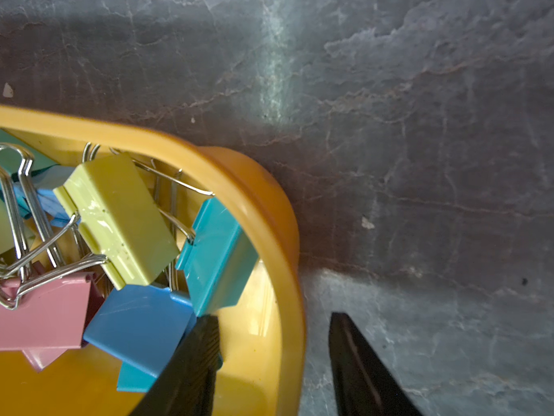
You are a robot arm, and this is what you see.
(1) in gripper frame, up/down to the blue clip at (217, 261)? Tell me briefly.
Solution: Offset is 1.3 cm up.
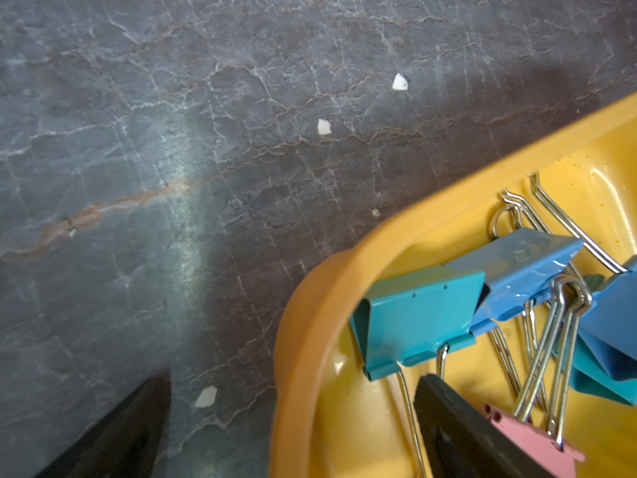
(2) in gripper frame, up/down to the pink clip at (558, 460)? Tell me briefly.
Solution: Offset is 3.6 cm down.
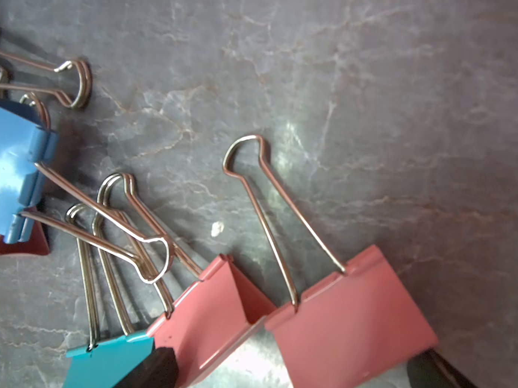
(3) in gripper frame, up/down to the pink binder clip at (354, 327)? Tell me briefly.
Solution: Offset is 1.7 cm up.
